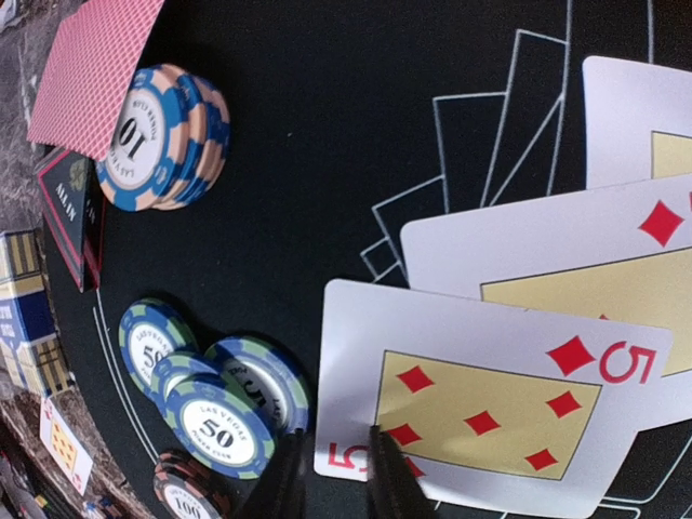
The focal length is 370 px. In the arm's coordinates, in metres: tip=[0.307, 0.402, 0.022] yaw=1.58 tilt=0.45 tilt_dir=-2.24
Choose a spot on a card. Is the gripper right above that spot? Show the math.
Card: pixel (501, 400)
Going straight down, the gripper lands at: (342, 439)
Error right in the picture ≈ 0.041 m
Error up in the picture ≈ 0.020 m
Picture right, in the arm's axes = (cos(yaw), sin(yaw)) = (cos(1.58), sin(1.58)) = (-0.009, 1.000)
Picture up, in the arm's axes = (-sin(yaw), cos(yaw)) = (-1.000, -0.009)
Move = error right × picture right + error up × picture up = 0.041 × (-0.009, 1.000) + 0.020 × (-1.000, -0.009) = (-0.020, 0.041) m
New position = tip + move = (0.307, 0.402) + (-0.020, 0.041) = (0.287, 0.443) m
Length of the move = √((-0.020)² + 0.041²) = 0.046 m
Lined up (within 0.02 m)? 0.046 ≥ 0.02, so no
